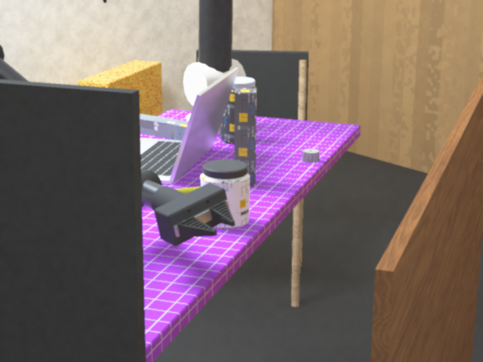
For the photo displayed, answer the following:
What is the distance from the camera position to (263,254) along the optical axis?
3935mm

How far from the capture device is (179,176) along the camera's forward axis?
1967 mm

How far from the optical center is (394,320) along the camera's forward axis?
1102 millimetres

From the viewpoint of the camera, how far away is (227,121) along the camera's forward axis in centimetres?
222.4

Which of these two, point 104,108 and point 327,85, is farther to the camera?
point 327,85

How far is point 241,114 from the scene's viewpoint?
6.166 ft

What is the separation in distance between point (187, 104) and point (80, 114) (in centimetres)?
440.6

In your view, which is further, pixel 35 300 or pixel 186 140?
pixel 186 140

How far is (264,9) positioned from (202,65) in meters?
3.527

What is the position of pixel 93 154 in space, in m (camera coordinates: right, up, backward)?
(-0.174, 0.031, -1.139)

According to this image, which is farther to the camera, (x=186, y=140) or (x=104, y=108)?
(x=186, y=140)

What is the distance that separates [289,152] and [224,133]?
168 mm

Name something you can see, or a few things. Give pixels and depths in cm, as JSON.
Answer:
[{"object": "gear", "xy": [310, 155], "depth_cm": 208.7}]

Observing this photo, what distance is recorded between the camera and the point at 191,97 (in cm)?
233.9

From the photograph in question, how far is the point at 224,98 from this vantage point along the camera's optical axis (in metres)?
2.113

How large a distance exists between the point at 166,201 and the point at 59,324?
0.332m

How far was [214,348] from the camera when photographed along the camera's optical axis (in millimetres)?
3130

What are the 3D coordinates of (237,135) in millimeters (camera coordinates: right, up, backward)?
(-8, 89, -1892)
